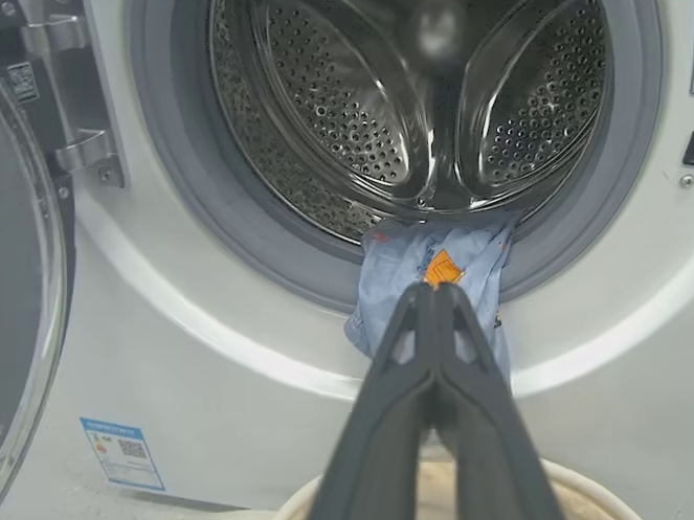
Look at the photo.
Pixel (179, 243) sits 43 centimeters from the camera.
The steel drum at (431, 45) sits 58 centimeters from the camera.
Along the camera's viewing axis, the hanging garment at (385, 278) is 40 centimeters out.
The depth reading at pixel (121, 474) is 62 centimeters.
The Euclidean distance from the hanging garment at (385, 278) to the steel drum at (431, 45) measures 32 centimeters.
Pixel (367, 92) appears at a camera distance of 64 centimeters.
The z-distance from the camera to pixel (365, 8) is 59 centimeters.
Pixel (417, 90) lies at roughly 62 centimeters from the camera.
